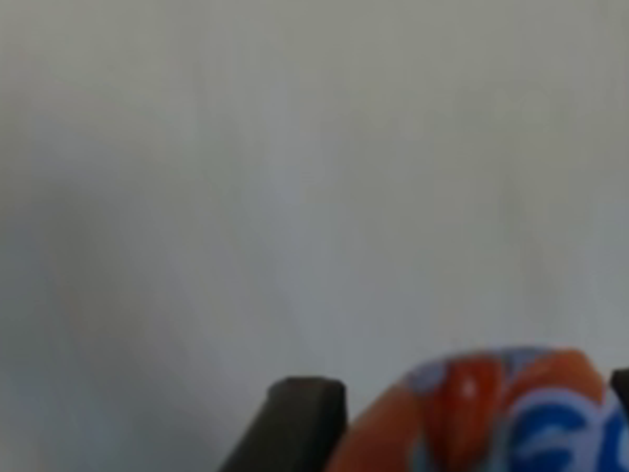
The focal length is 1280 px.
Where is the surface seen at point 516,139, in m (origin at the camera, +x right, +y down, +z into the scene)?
(0.032, -0.015, 0.202)

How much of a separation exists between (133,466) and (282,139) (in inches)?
2.25

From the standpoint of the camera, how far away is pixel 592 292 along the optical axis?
206 millimetres

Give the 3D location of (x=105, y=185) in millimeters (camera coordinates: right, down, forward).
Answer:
(-32, -8, 203)

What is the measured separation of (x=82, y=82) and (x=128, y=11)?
0.013m

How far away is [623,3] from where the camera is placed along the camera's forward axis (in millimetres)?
199

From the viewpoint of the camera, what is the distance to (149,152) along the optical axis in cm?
20.2

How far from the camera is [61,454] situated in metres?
0.209

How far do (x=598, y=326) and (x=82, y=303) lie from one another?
0.082m

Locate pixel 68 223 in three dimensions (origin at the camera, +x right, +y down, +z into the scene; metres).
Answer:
(-0.038, -0.002, 0.204)

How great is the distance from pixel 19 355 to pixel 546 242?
85mm

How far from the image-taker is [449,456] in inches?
3.55

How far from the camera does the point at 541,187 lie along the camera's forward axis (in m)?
0.203

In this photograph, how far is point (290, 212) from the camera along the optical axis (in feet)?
0.669

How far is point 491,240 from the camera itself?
8.05 inches

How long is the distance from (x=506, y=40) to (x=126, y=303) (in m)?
0.073

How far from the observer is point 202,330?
20.7 cm

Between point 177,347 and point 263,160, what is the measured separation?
33mm
